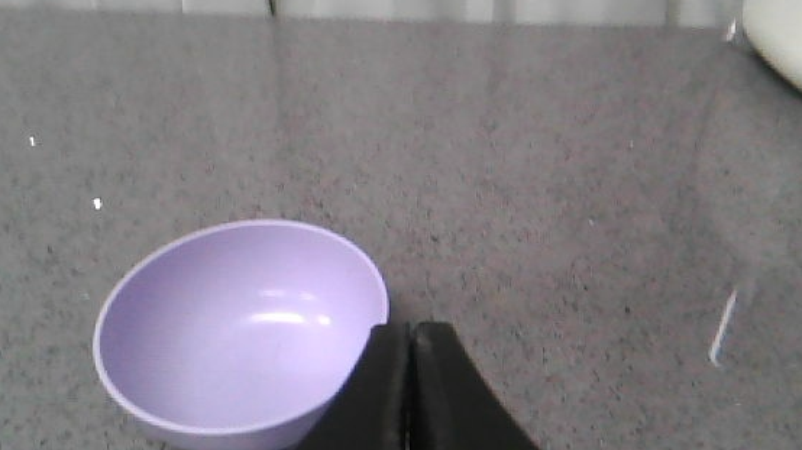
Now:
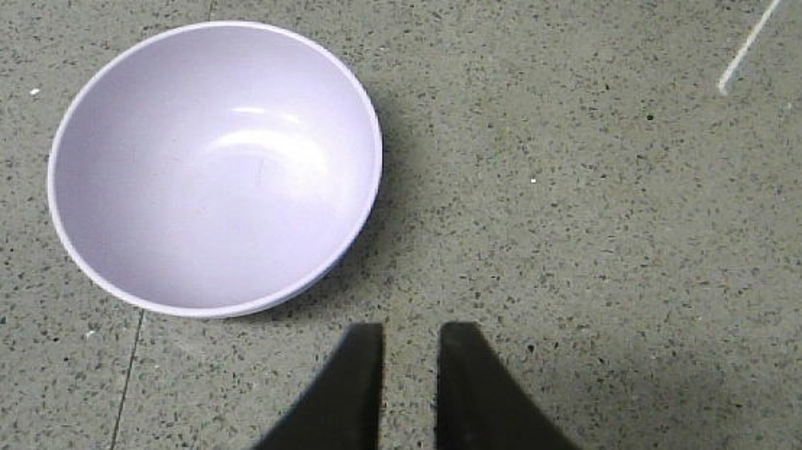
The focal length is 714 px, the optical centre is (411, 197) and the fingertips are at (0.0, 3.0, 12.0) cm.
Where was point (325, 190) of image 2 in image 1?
[337, 354]
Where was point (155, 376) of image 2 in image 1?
out of view
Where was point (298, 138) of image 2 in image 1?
[318, 313]
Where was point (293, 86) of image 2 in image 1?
[316, 270]
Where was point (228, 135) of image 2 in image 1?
[256, 313]
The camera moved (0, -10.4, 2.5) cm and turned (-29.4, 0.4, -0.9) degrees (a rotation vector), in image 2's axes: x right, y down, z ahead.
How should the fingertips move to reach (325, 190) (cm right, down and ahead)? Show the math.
Match in image 1: (337, 354)
Lens distortion: small
Without the rotation = (337, 354) rotated by (29.4, -0.4, 0.9) degrees = (331, -23)
Disparity in y = -23 - 190 = -213 px
Pixels from centre = -23 - 197 = -220 px
Depth = (focal length * move down - pixels from centre * move ahead) / disparity = (714 * (-10.4) - (-220) * 2.5) / (-213) = (-7425.6 - (-550)) / (-213) = -6875.6 / (-213) = 32.3 cm
Right of the camera = (x - centre x) * depth / focal length = (325 - 411) * 32.3 / 714 = -3.9 cm
Down from the camera = (y - centre y) * depth / focal length = (190 - 197) * 32.3 / 714 = -0.3 cm
Offset = (right, down, depth) - fingertips = (-3.9, -0.3, 32.3) - (0.0, 3.0, 12.0) = (-3.9, -3.3, 20.3) cm
Would the fingertips close on that exact spot? no
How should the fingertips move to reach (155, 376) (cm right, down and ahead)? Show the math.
Match in image 1: out of view, so can't triangulate
Depth ≈ 31.0 cm
Right of the camera = (x - centre x) * depth / focal length = (155 - 411) * 31.0 / 714 = -11.1 cm
Down from the camera = (y - centre y) * depth / focal length = (376 - 197) * 31.0 / 714 = 7.8 cm
Offset = (right, down, depth) - fingertips = (-11.1, 7.8, 31.0) - (0.0, 3.0, 12.0) = (-11.1, 4.8, 19.0) cm
Would the fingertips close on that exact spot? no
